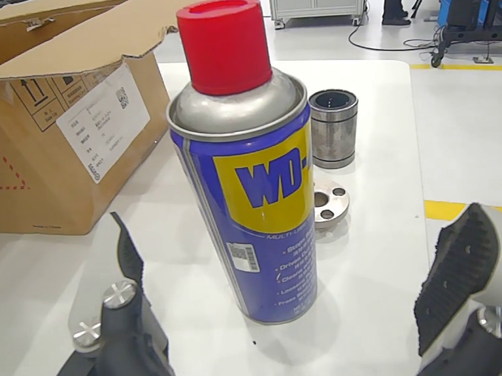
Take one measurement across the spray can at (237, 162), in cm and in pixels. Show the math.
Actual span ≈ 5.7 cm
Edge pixels: (186, 172), (311, 149)
Span in the image = √((311 - 186)² + (172 - 149)²) = 127 px
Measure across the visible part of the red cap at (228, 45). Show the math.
Actual span ≈ 3.0 cm
Edge pixels: (185, 53), (265, 39)
Span in the image = √((265 - 185)² + (53 - 39)²) = 81 px
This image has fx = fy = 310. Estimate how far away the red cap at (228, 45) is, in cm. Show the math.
Distance from the camera = focal length × actual span / span in the image = 310 × 3.0 / 81 = 11.5 cm
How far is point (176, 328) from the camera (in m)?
0.230
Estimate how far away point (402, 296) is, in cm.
23.1
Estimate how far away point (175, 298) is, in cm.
24.9
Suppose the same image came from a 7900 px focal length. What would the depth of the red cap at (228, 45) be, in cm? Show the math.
Distance from the camera = focal length × actual span / span in the image = 7900 × 3.0 / 81 = 292.6 cm
